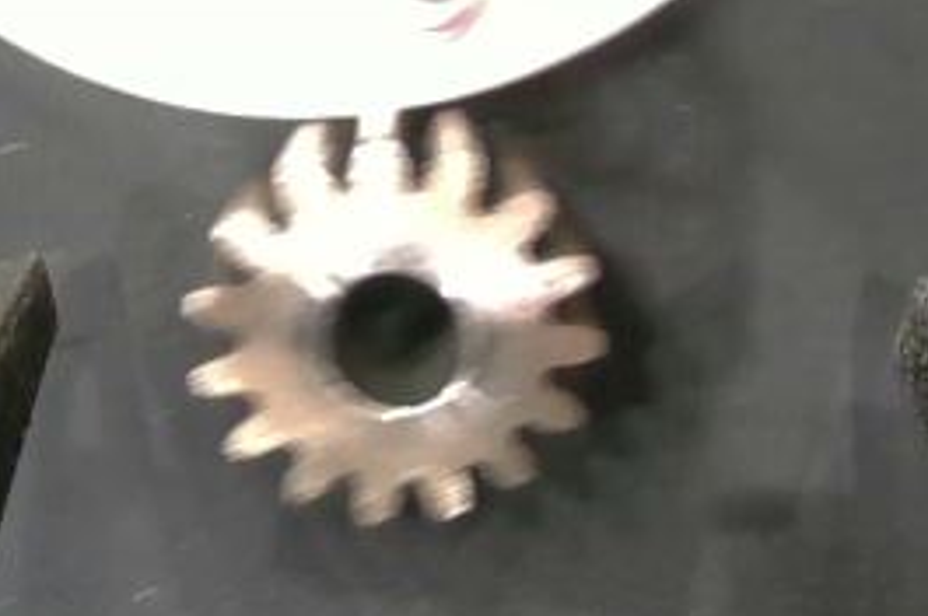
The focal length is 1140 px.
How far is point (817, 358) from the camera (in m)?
0.142
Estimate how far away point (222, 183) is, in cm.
14.0
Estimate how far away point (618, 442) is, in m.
0.144
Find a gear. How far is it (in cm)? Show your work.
Pixel: (348, 358)
Edges: (279, 450), (521, 187)
Size in pixels = √((521 − 279)² + (450 − 187)²) = 357 px
True size ≈ 4.1 cm
Depth = focal length × true size ÷ size in pixels = 1140 × 4.1 ÷ 357 = 13.1 cm
